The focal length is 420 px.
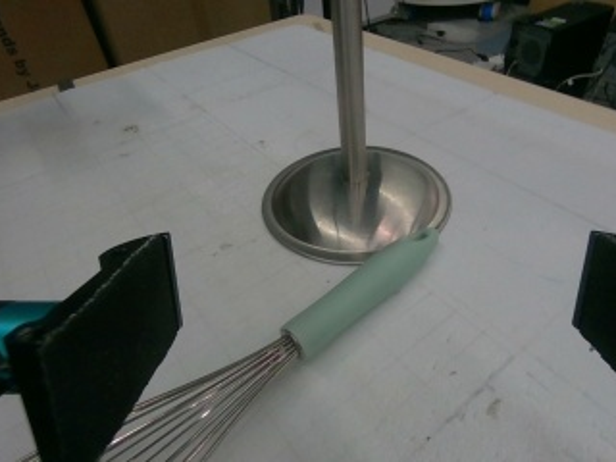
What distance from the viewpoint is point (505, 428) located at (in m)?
0.186

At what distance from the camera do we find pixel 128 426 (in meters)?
0.210

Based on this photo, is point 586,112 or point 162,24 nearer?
point 586,112

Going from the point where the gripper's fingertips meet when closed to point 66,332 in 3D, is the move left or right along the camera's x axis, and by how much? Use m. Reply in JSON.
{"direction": "left", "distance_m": 0.048}

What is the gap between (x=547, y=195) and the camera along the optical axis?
306 millimetres

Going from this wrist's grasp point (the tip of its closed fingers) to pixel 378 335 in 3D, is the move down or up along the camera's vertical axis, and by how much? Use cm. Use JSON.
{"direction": "down", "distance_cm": 5.3}

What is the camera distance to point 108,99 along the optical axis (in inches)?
21.01

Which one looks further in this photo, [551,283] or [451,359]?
[551,283]

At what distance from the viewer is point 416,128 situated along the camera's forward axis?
0.396 metres

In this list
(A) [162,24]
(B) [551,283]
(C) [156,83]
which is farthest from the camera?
(A) [162,24]

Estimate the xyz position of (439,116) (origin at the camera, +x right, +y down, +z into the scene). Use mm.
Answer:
(131, -114, 408)

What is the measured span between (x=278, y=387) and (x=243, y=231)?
0.127 m

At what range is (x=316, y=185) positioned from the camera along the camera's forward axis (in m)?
0.331

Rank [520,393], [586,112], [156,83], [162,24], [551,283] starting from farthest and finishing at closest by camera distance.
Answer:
[162,24]
[156,83]
[586,112]
[551,283]
[520,393]

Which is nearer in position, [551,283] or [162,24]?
[551,283]

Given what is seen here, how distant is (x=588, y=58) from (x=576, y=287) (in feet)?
5.501

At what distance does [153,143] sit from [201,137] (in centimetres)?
4.9

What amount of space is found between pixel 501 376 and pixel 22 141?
1.688ft

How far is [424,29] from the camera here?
7.894 feet

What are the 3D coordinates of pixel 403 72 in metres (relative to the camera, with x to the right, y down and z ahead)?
(0.115, -0.192, 0.498)

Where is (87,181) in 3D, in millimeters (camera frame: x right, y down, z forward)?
(-200, -45, 390)

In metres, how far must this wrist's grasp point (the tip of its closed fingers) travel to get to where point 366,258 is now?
0.167

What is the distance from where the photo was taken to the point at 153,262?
0.084 m

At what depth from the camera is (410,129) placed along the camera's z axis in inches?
15.57

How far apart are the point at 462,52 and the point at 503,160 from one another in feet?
6.732

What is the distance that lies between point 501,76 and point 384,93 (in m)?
0.139

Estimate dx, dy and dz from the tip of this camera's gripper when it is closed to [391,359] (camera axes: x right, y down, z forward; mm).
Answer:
(30, 62, 111)
